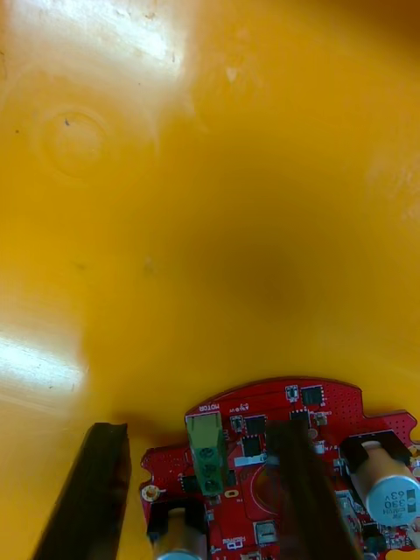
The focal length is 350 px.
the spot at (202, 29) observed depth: 7.3 cm
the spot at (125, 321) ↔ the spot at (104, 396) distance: 2.7 cm
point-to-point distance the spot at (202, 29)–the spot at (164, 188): 3.5 cm
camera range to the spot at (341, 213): 8.7 cm
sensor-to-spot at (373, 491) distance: 9.0 cm
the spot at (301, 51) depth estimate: 7.5 cm
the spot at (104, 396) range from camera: 10.4 cm
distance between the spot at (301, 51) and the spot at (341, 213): 3.8 cm
